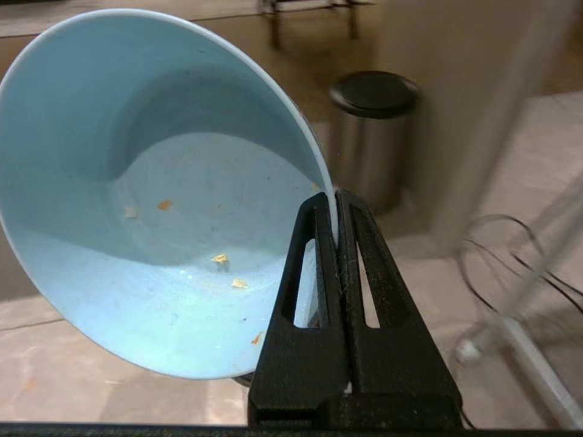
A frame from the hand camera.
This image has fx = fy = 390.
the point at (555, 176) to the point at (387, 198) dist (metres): 0.54
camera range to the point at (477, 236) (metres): 0.99
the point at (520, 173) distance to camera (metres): 1.13
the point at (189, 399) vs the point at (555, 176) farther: point at (555, 176)
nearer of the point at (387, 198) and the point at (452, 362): point at (452, 362)
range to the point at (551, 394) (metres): 0.59
